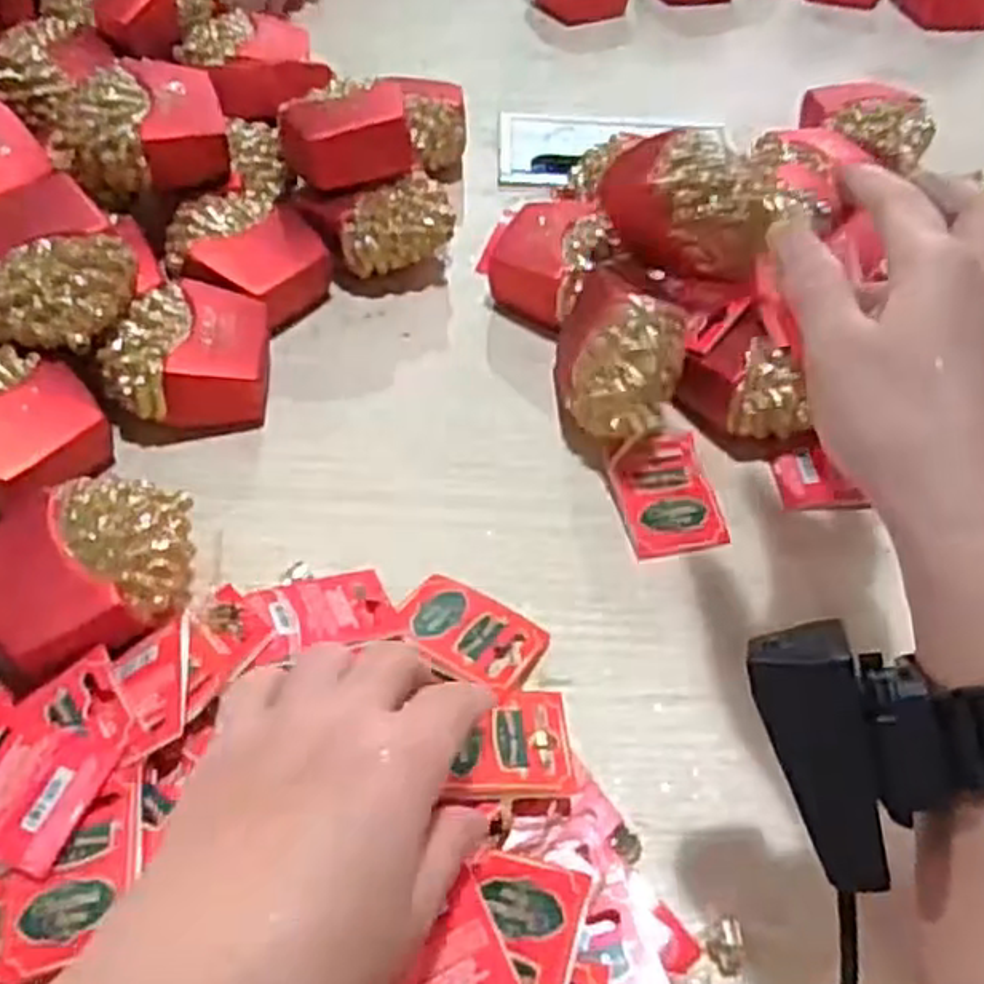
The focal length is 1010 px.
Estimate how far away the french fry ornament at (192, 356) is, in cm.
49.2
